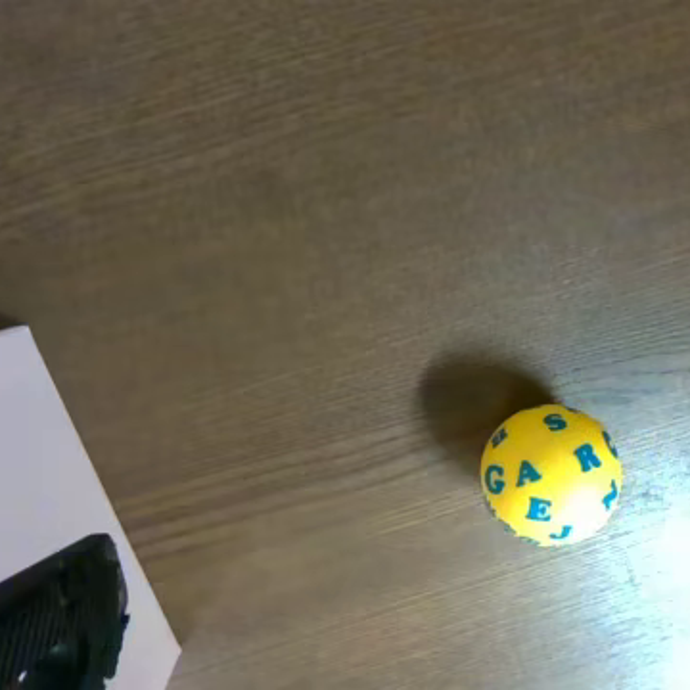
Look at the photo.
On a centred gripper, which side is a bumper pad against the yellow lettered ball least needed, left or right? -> Left
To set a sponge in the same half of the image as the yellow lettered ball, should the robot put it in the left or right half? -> Right
